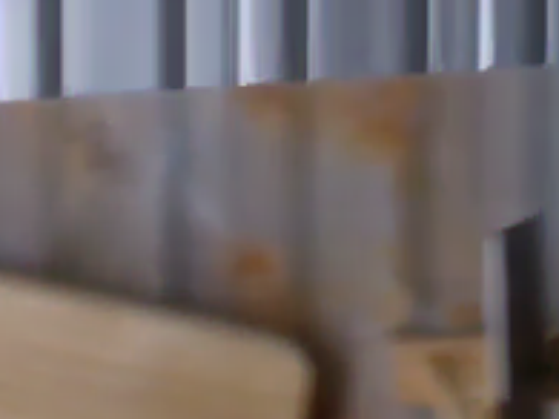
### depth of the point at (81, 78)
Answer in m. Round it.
It's 0.42 meters away.

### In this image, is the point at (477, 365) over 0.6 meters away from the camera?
no

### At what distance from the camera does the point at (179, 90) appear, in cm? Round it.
Roughly 42 centimeters.

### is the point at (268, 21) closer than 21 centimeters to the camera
no

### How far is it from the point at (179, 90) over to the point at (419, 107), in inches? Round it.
I get 3 inches.

